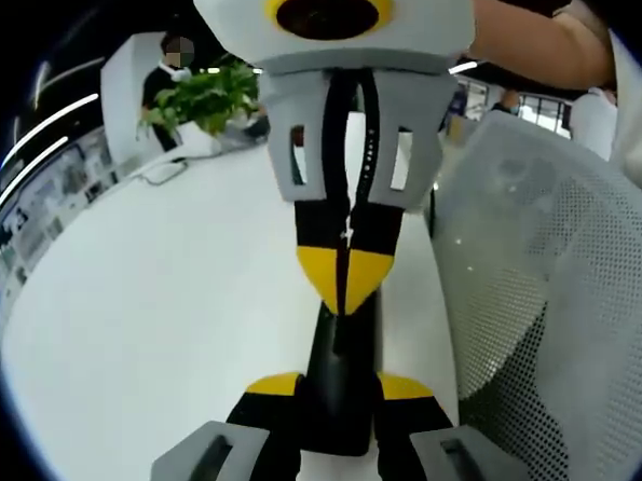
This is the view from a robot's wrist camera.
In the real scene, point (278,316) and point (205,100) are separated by 0.627 m, point to point.
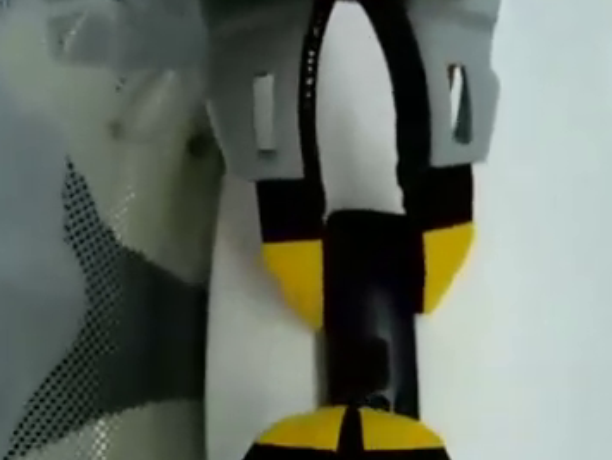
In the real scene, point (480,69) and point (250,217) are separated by 0.122 m, point to point.
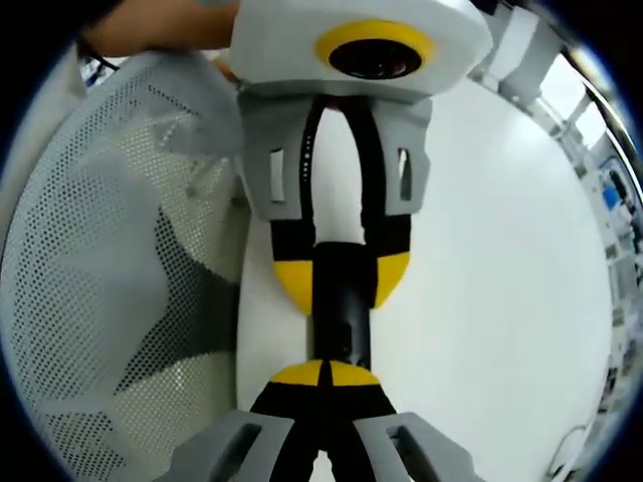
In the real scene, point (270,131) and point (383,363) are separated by 0.161 m, point to point.
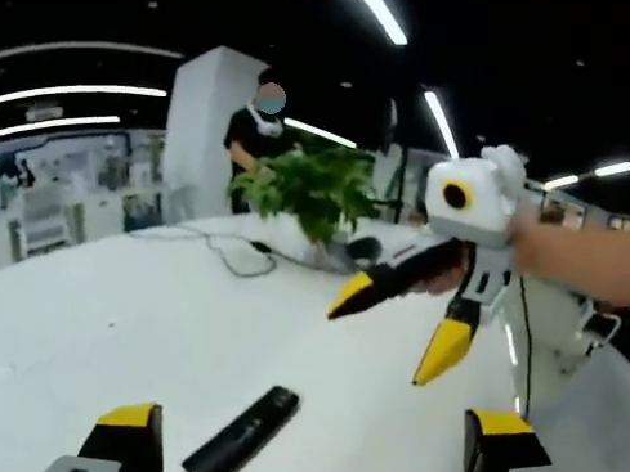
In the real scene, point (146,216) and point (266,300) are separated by 3.218 m, point to point.
